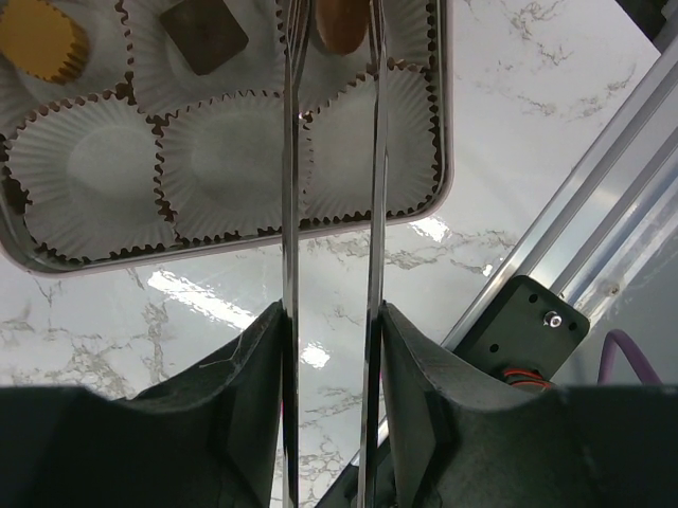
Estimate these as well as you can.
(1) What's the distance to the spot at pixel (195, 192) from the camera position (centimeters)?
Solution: 18 centimeters
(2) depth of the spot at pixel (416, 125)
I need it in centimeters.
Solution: 19 centimeters
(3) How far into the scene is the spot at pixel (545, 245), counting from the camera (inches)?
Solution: 10 inches
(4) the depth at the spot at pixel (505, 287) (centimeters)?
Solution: 26 centimeters
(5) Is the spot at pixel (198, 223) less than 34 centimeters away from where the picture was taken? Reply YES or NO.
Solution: YES
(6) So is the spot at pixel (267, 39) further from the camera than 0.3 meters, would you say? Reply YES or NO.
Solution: NO
